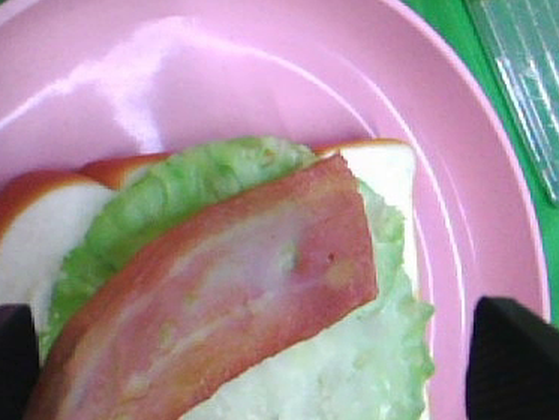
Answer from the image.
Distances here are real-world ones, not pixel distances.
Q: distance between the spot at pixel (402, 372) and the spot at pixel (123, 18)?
4.9 in
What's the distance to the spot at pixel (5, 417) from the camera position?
4.1 in
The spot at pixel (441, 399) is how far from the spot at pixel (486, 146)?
3.3 in
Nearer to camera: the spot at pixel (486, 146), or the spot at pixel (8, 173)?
the spot at pixel (8, 173)
